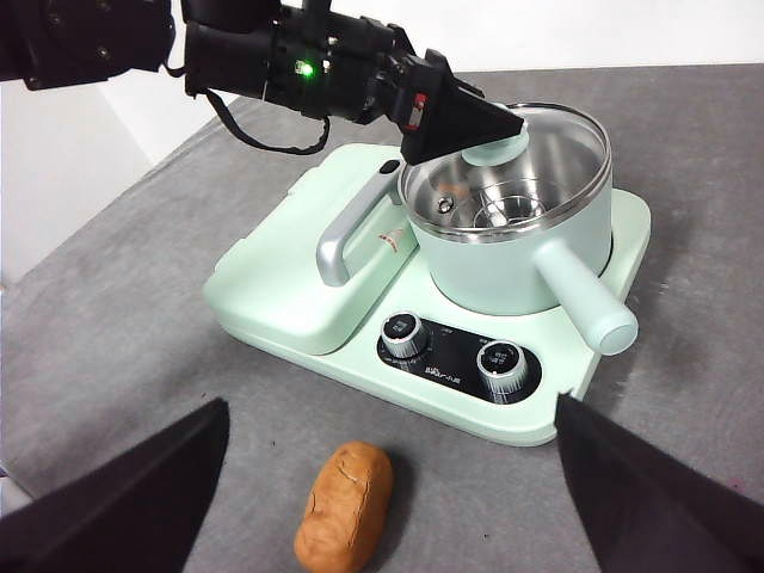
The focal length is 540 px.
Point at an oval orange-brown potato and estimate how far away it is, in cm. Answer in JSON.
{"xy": [347, 505], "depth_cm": 36.4}
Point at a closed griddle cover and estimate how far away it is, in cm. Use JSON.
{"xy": [288, 281], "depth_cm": 48.5}
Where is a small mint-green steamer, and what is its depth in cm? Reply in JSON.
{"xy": [513, 269], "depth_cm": 38.0}
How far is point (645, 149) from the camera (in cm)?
59.2
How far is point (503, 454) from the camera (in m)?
0.41
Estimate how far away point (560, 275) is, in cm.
35.0
